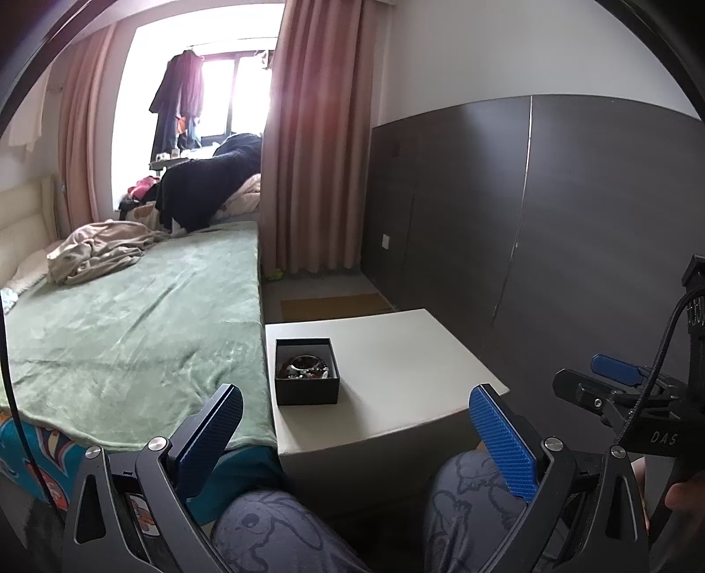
estimated depth of the spot at pixel (290, 354) ... 19.8 inches
farther object (the spot at pixel (185, 202) | the spot at pixel (363, 389)) ... the spot at pixel (185, 202)
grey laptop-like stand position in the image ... no grey laptop-like stand in view
estimated depth of the bed at (132, 318) ... 23.2 inches
